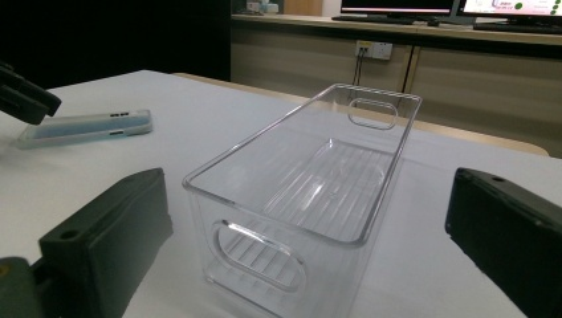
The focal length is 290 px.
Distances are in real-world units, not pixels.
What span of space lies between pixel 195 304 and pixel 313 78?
1581mm

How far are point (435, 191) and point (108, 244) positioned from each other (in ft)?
0.949

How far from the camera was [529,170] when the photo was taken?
32.0cm

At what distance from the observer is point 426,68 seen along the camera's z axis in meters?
1.370

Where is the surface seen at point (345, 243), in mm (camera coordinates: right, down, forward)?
(26, 34, 117)

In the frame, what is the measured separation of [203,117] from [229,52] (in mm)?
1150

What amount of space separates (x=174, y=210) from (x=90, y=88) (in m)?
0.465

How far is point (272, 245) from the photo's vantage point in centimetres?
13.7

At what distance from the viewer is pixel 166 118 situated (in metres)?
0.433

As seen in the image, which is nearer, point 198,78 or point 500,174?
point 500,174

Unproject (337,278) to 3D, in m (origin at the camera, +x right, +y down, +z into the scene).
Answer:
(0.025, 0.054, 0.128)

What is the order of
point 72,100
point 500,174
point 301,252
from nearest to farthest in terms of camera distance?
1. point 301,252
2. point 500,174
3. point 72,100

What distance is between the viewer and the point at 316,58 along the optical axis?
1584mm

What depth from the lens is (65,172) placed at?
0.297 m

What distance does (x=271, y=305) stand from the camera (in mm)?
173

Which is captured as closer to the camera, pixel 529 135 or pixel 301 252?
pixel 301 252

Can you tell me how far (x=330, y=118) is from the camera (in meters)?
0.350
